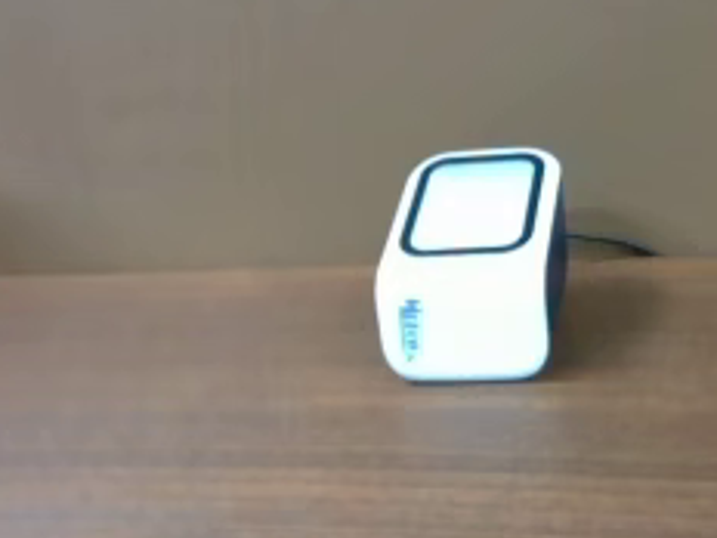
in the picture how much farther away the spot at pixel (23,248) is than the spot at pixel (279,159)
roughly 11.4 cm
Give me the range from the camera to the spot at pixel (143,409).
roughly 57.5 cm
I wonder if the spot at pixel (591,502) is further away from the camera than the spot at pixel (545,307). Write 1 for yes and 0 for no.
0
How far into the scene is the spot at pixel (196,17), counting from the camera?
roughly 67.1 cm
